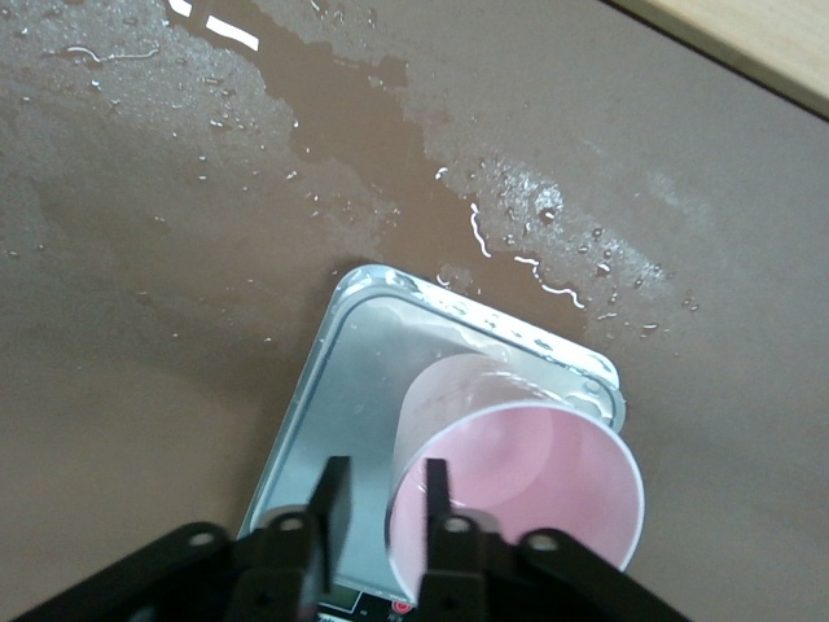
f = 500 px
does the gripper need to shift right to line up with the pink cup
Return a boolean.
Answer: true
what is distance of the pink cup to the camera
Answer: 228 mm, roughly.
